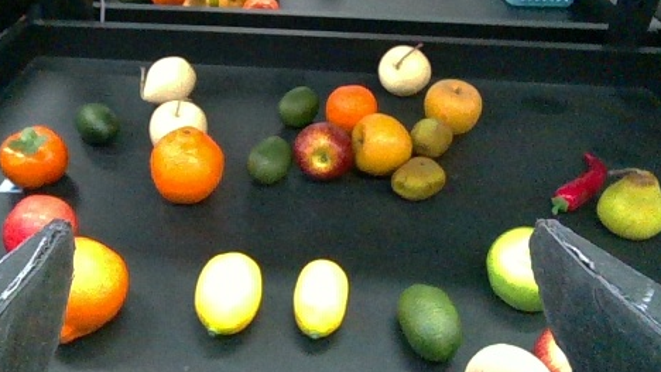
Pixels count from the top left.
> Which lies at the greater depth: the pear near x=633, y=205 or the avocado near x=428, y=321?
the pear
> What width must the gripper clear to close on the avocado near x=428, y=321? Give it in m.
around 0.059 m
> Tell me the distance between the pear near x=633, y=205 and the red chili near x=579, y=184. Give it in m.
around 0.080 m
